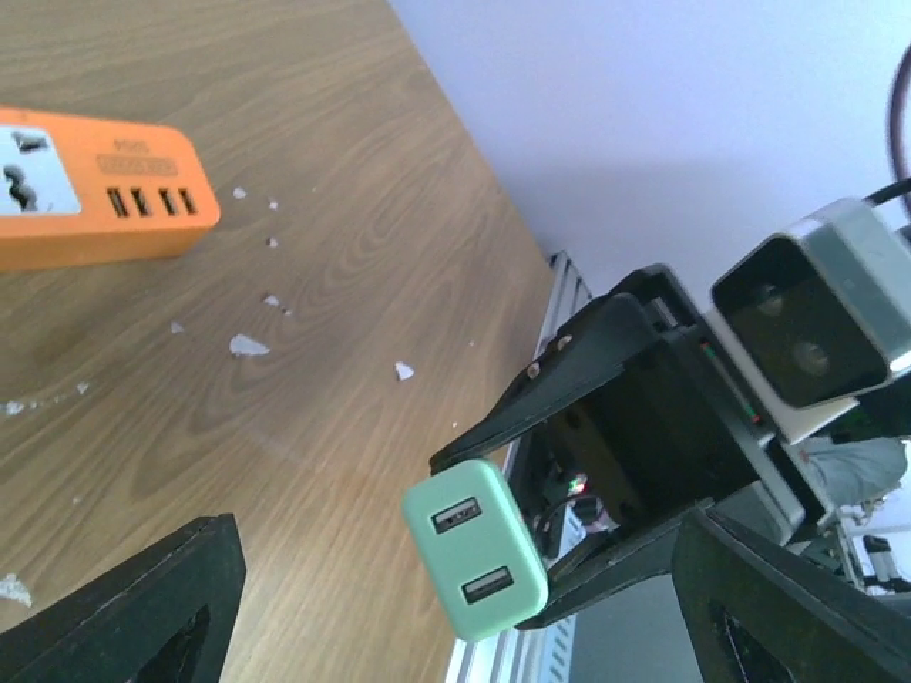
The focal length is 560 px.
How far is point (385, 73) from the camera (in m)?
0.496
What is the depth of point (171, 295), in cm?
25.7
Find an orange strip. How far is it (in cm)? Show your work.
Position in the image: (86, 185)
Opposite edges: (110, 120), (110, 261)
Span in pixels = 261 − 120 = 141 px
Physical span ≈ 5.7 cm
Depth = focal length × physical span ÷ span in pixels = 560 × 5.7 ÷ 141 = 22.6 cm
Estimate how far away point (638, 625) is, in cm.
54.0
